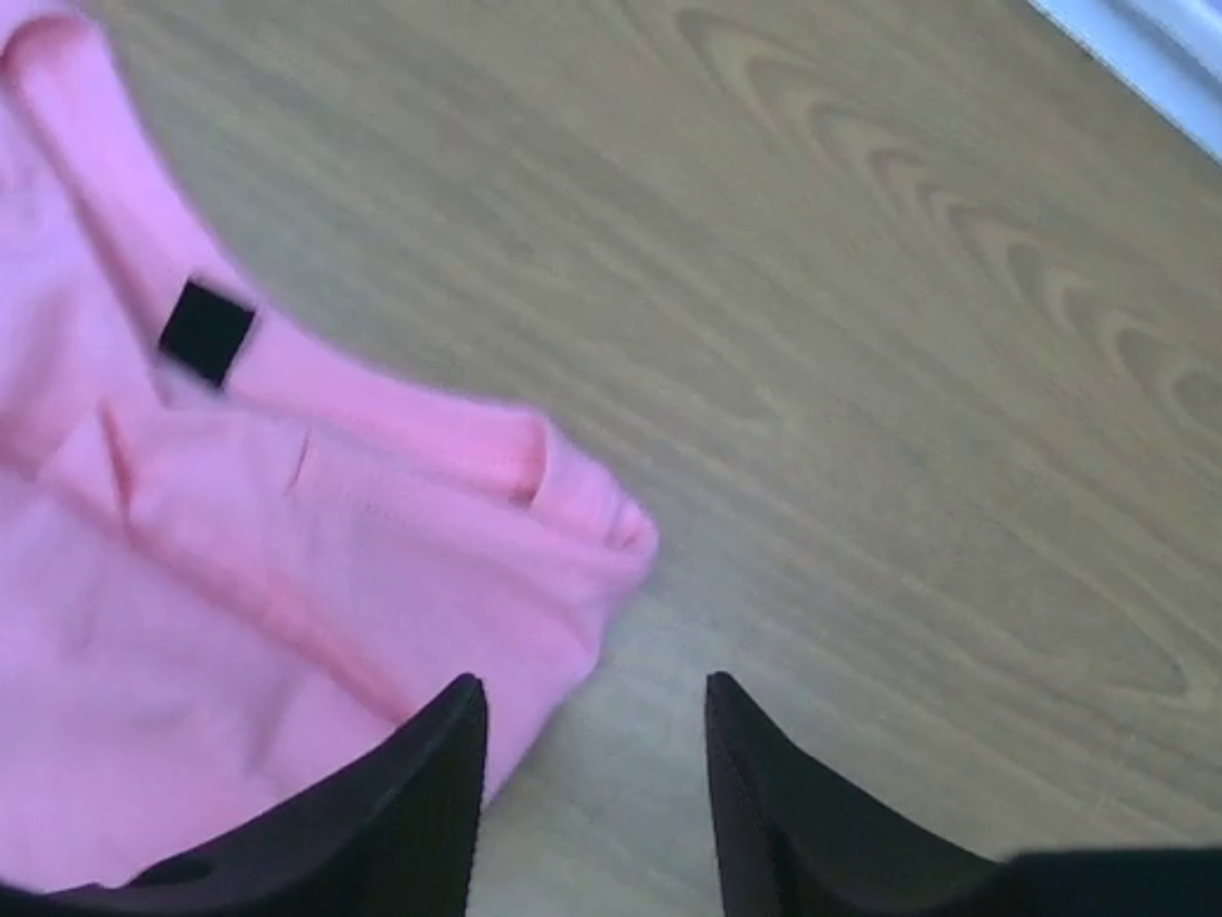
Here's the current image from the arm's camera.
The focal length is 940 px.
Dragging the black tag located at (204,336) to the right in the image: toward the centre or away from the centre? Toward the centre
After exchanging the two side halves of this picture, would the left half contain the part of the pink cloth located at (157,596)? No
